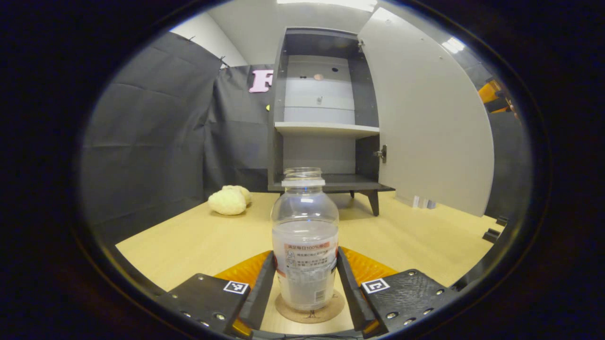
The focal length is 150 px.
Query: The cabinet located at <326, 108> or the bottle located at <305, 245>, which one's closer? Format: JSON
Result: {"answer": "bottle"}
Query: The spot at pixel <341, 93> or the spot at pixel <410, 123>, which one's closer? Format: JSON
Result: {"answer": "spot at pixel <410, 123>"}
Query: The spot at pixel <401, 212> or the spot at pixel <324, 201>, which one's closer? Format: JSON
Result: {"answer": "spot at pixel <324, 201>"}
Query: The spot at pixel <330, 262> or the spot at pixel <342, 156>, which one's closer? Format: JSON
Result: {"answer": "spot at pixel <330, 262>"}
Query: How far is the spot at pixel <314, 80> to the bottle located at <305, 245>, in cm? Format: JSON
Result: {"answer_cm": 87.8}
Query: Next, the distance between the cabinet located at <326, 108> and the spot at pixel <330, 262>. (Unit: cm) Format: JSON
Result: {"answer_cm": 76.3}
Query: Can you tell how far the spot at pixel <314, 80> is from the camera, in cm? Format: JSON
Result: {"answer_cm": 69.7}
